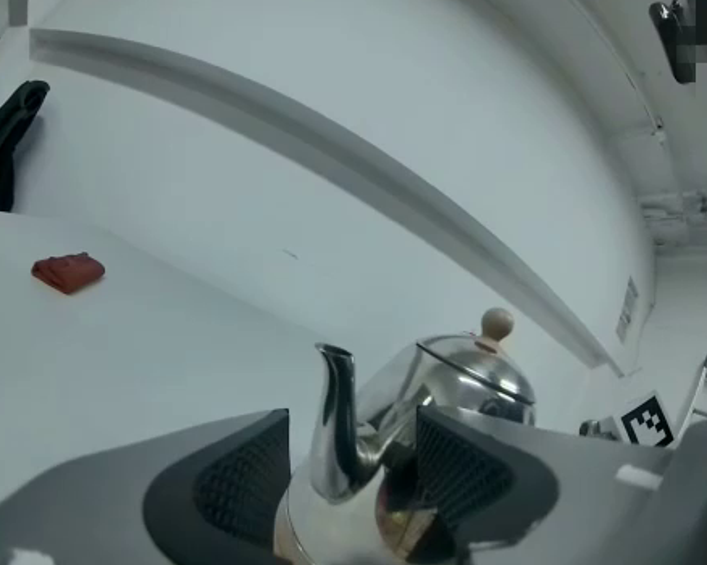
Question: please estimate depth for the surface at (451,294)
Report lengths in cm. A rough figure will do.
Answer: Approximately 110 centimeters.

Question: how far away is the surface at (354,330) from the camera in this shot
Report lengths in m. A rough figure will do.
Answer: Approximately 1.01 meters.

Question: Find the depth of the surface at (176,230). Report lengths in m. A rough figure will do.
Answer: Approximately 0.81 meters.

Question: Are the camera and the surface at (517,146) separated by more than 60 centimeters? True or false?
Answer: True.

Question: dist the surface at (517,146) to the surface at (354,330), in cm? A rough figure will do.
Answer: Approximately 119 centimeters.

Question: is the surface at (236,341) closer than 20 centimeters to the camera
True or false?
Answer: False.

